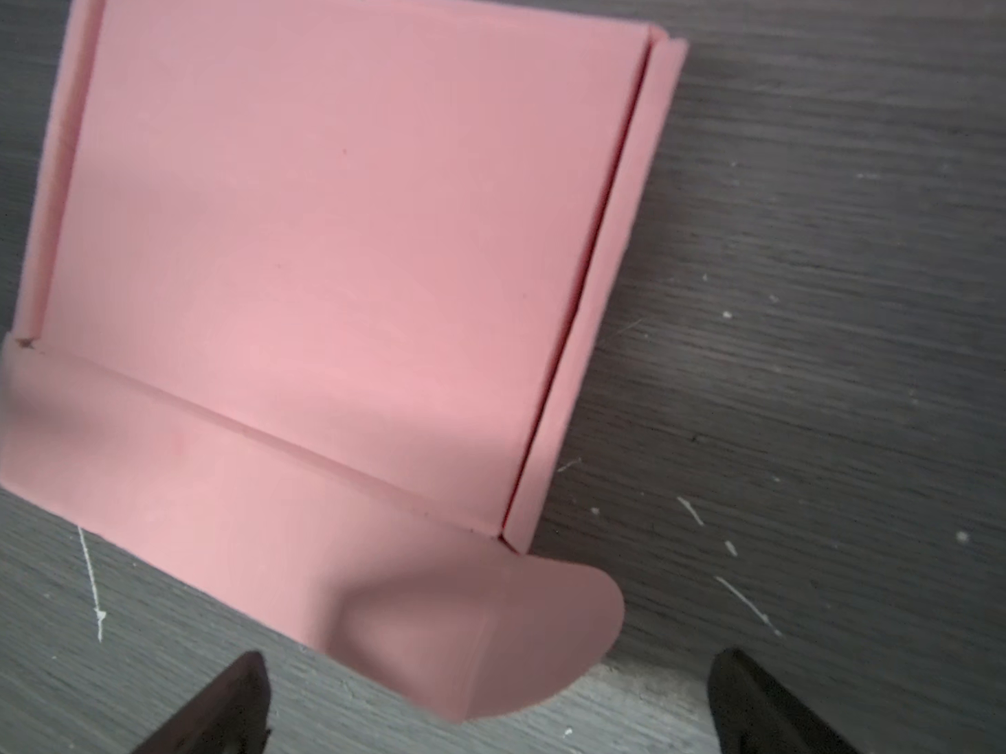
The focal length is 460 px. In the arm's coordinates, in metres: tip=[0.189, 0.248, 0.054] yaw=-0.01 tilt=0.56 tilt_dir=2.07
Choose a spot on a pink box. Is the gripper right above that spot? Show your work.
Pink box: pixel (341, 184)
Where the gripper would land: (494, 662)
Offset right in the picture ≈ -0.035 m
Offset up in the picture ≈ 0.100 m
Picture right, in the arm's axes = (cos(yaw), sin(yaw)) = (cos(-0.01), sin(-0.01)) = (1.000, -0.010)
Picture up, in the arm's axes = (-sin(yaw), cos(yaw)) = (0.010, 1.000)
Move = offset right · picture right + offset up · picture up = -0.035 · (1.000, -0.010) + 0.100 · (0.010, 1.000) = (-0.034, 0.100) m
Goal = tip + move = (0.189, 0.248) + (-0.034, 0.100) = (0.155, 0.348) m
Distance to move = √((-0.034)² + 0.100²) = 0.106 m
Lined up (within 0.02 m)? 0.106 ≥ 0.02, so no
